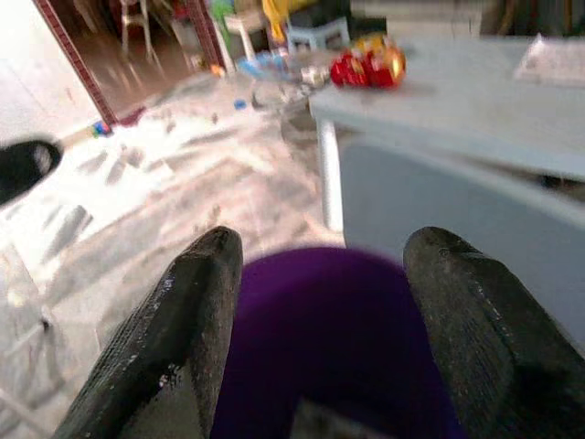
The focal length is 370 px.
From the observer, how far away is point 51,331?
1190 millimetres

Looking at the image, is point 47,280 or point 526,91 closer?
point 526,91

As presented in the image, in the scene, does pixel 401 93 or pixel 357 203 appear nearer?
pixel 357 203

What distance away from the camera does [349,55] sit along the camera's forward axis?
98.1 cm

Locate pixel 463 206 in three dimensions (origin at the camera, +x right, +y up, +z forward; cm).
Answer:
(17.6, 0.9, 37.8)

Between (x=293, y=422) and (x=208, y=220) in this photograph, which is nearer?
(x=293, y=422)

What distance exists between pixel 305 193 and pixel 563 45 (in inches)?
34.06

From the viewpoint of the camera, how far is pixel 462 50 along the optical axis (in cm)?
100.8

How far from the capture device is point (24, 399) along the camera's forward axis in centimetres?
103.5

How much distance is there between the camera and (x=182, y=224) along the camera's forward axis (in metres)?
1.447

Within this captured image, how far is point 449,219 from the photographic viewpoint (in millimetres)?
398

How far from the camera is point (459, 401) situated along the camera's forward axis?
71 millimetres

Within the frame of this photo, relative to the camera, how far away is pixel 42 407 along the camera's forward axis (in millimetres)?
1004

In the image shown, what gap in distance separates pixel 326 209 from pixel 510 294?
1129 mm

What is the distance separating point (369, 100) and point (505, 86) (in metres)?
0.305

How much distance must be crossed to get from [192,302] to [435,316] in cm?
5.3

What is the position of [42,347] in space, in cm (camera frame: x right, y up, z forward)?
(-77.6, -41.1, 115.1)

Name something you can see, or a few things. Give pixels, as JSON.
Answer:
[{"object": "purple bin", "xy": [319, 347]}]
